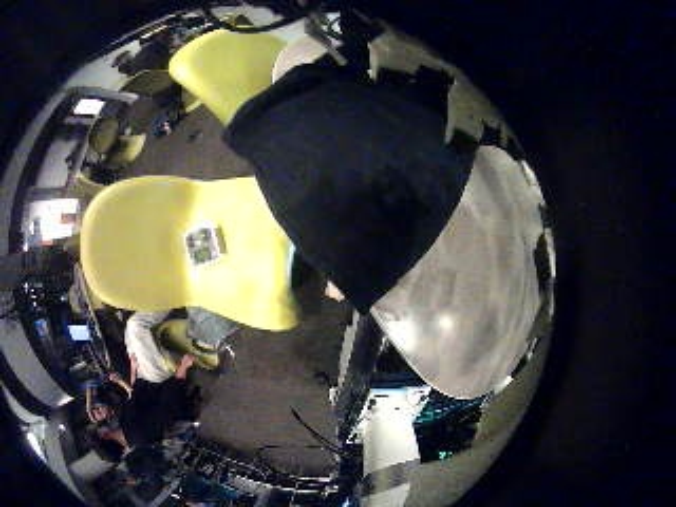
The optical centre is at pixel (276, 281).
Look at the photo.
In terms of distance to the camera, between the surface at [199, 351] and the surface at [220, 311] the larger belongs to the surface at [199, 351].
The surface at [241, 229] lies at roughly 51cm from the camera.
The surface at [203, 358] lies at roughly 122cm from the camera.
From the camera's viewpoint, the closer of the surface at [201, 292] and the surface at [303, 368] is the surface at [201, 292].
